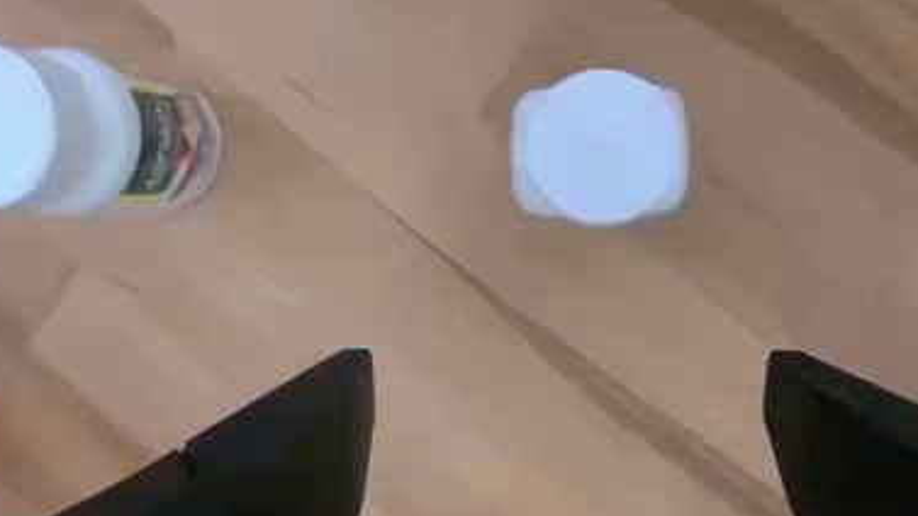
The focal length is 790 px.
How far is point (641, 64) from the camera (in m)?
0.278
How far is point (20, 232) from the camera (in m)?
0.303
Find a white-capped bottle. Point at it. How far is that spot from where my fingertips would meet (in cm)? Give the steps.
Where the fingertips would meet: pixel (579, 380), depth ≈ 10.9 cm
White-capped bottle: pixel (600, 147), depth ≈ 19.9 cm
Forward = object depth − fingertip depth = 19.9 − 10.9 = 9.0 cm
Right of the fingertips ≈ 1.4 cm
Down from the fingertips ≈ -4.3 cm
Total distance = √(forward² + right² + down²) = √(9.0² + 1.4² + (-4.3)²) = 10.1 cm
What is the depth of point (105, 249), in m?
0.301
